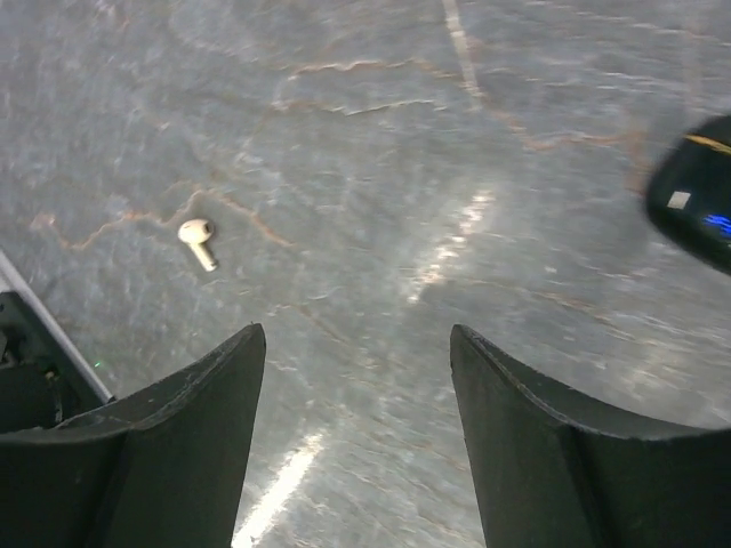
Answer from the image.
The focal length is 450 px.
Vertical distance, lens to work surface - 0.198 metres
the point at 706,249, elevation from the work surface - 0.019 metres
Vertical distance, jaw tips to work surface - 0.068 metres
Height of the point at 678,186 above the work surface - 0.021 metres
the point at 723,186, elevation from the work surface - 0.024 metres
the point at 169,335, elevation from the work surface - 0.000 metres
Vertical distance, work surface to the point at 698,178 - 0.022 metres
